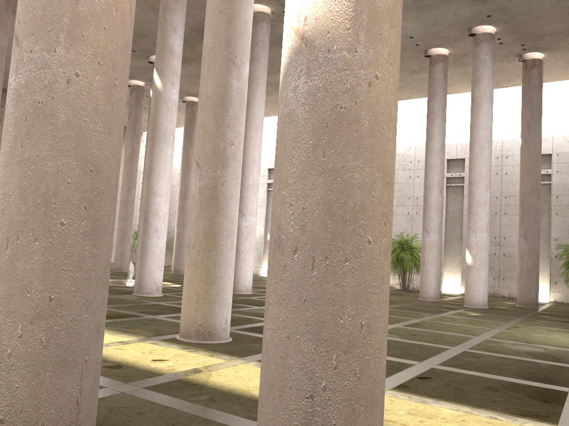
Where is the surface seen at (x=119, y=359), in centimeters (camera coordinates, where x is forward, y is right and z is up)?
(606, -203, -181)

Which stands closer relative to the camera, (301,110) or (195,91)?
(301,110)

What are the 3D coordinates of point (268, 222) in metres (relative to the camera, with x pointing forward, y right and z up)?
(33.79, -1.12, -0.67)

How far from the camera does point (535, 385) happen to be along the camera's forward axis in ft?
20.2

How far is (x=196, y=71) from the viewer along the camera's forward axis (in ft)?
82.6

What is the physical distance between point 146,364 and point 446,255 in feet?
77.4

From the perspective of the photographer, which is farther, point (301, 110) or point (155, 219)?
point (155, 219)

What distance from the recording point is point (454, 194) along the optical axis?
2714 cm

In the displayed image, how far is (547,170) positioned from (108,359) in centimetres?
2438

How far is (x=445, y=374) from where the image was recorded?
641 centimetres

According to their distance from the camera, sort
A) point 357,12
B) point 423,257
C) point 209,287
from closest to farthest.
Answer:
point 357,12 → point 209,287 → point 423,257

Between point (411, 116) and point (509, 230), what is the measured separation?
27.9 feet

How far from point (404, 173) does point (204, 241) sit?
74.5 ft

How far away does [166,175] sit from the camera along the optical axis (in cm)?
1462

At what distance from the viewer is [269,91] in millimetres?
27440

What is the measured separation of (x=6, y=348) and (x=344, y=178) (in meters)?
2.35

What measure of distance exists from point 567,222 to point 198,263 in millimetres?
22138

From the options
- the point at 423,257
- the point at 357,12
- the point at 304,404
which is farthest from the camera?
the point at 423,257

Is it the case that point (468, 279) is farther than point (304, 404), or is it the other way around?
point (468, 279)

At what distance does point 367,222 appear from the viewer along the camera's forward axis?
2911 mm

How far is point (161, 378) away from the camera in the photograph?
5333 millimetres

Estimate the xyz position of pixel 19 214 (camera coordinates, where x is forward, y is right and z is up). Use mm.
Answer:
(3173, -1705, -13)

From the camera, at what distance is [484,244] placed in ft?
58.6
